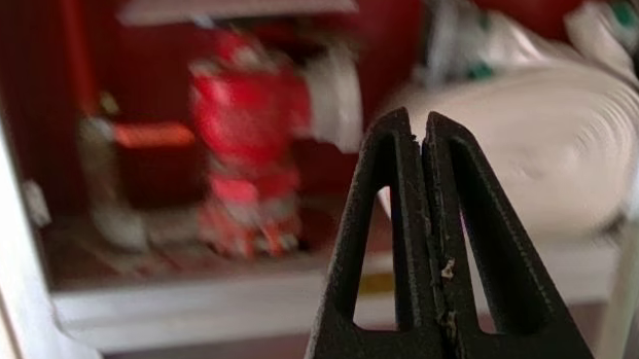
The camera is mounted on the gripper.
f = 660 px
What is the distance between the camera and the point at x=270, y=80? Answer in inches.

24.6 inches

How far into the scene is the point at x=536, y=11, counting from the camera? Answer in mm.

719 millimetres

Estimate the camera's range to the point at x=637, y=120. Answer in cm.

65.1 centimetres

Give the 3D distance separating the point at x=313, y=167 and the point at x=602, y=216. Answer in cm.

33.4 centimetres

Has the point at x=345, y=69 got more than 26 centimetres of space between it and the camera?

yes

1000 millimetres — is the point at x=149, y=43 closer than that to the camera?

yes

